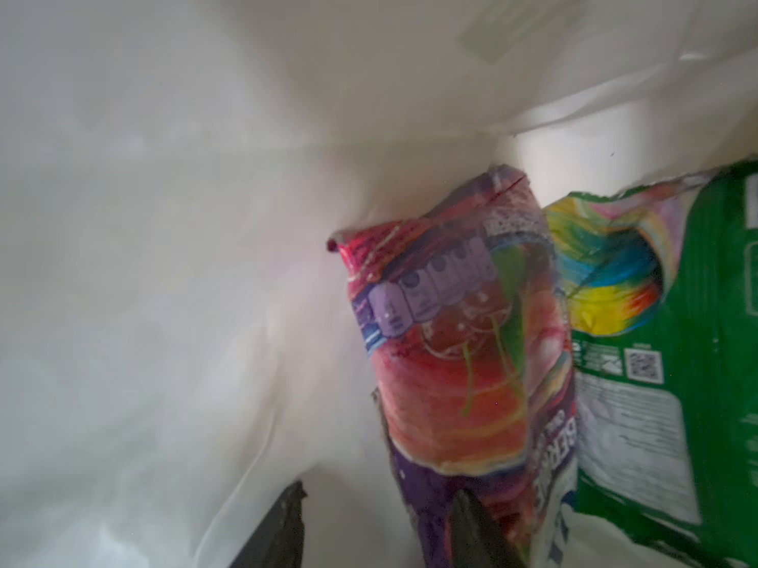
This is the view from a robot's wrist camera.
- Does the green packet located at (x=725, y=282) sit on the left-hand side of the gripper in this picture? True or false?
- false
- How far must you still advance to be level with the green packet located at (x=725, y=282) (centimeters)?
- Something like 3.5 centimeters.
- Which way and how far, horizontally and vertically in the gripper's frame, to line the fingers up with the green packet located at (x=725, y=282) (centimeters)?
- Move 10.9 centimeters to the right and 4.6 centimeters up.
